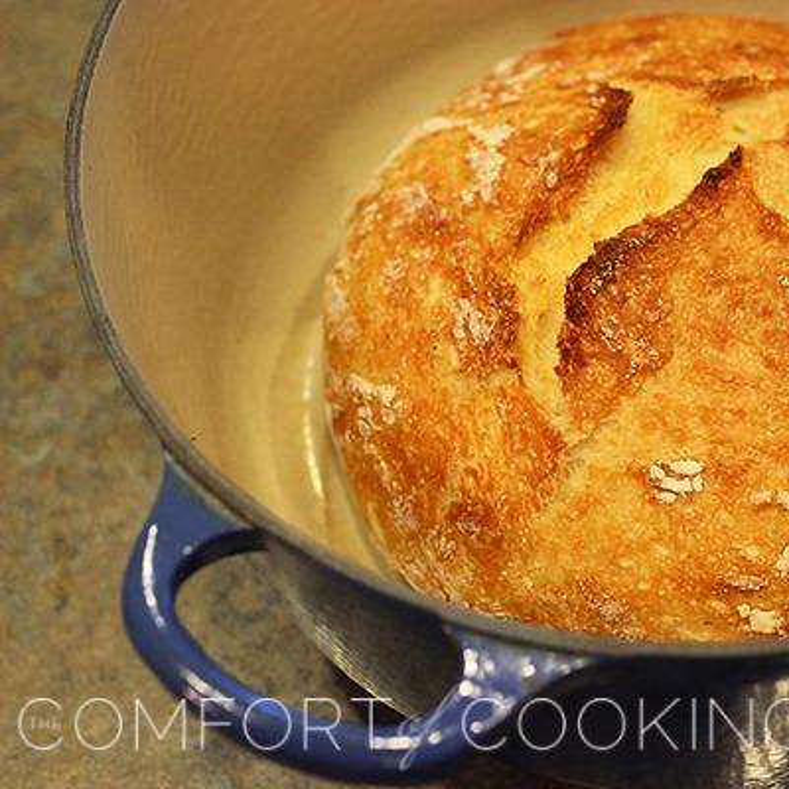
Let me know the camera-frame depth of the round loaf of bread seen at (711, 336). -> From where the picture was taken, the round loaf of bread seen at (711, 336) is about 60.0 centimeters away.
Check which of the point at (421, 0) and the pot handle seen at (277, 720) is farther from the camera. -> Of the point at (421, 0) and the pot handle seen at (277, 720), the one with the larger depth is the point at (421, 0).
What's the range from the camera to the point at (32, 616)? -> Along the camera's viewing axis, the point at (32, 616) is 69.1 centimeters out.
